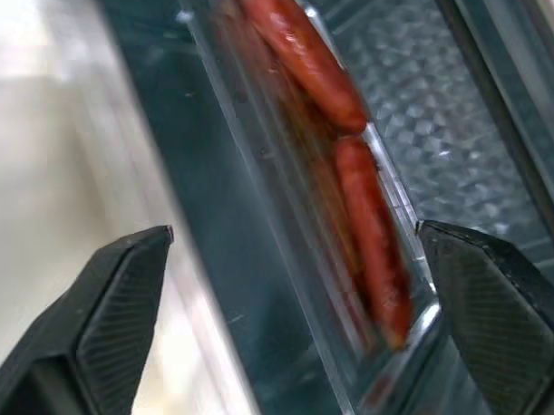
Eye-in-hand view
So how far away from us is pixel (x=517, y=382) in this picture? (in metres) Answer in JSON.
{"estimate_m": 0.064}

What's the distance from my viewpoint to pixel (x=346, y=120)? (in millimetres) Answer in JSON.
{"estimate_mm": 174}

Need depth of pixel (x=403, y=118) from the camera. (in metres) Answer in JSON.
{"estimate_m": 0.281}

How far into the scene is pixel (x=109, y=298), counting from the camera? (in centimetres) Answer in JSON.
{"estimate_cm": 6.4}

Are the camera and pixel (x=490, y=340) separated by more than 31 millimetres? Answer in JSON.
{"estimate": true}

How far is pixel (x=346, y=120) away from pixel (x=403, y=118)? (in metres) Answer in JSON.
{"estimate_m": 0.128}

